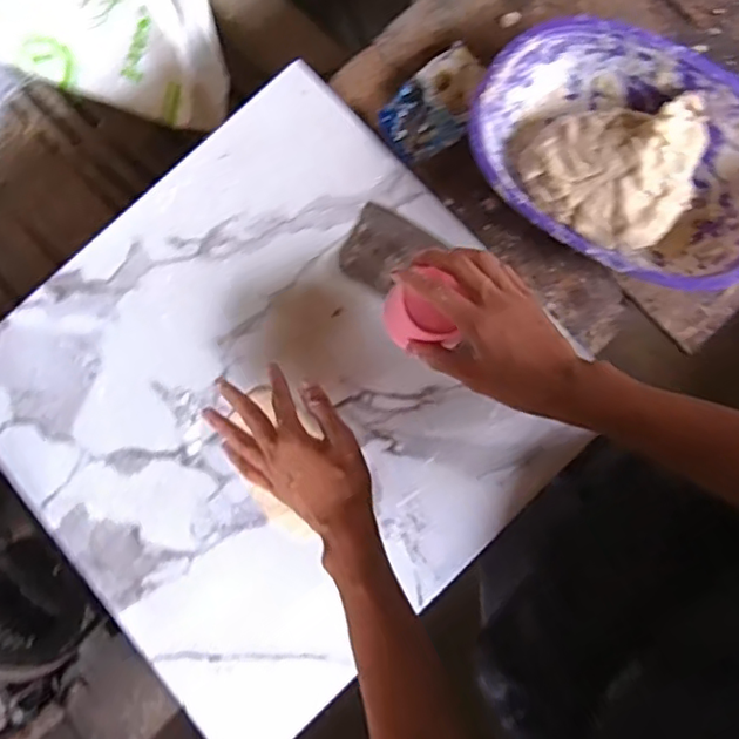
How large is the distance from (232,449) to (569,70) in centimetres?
50.1

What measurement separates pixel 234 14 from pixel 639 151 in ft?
2.284

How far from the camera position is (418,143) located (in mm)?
662

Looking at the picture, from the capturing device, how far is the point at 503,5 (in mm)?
694

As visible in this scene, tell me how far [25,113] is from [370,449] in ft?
3.127

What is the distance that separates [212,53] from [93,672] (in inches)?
32.55

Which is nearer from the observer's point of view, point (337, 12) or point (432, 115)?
point (432, 115)

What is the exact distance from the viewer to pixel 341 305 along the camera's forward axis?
679 mm

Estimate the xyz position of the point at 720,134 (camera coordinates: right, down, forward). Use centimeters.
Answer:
(35.2, -23.5, 61.7)

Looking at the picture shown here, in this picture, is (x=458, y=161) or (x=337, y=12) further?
(x=337, y=12)

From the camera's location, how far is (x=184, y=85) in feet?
3.212

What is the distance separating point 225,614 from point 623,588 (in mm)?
374

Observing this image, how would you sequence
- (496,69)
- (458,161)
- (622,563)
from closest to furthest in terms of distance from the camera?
(622,563), (496,69), (458,161)

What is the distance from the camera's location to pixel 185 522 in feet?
2.315

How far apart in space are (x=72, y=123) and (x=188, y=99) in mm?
308

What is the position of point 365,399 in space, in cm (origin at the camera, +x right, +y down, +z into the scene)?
(0.0, 2.4, 67.9)

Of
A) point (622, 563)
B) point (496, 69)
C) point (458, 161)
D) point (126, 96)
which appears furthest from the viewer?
point (126, 96)

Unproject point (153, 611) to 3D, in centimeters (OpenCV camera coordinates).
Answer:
(-19.8, 22.0, 71.1)

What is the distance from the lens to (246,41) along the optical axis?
40.23 inches

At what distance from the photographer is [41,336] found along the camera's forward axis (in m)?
0.741

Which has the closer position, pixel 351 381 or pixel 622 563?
pixel 622 563

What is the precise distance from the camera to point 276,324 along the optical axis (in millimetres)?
687

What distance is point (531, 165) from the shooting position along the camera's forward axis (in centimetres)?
63.3
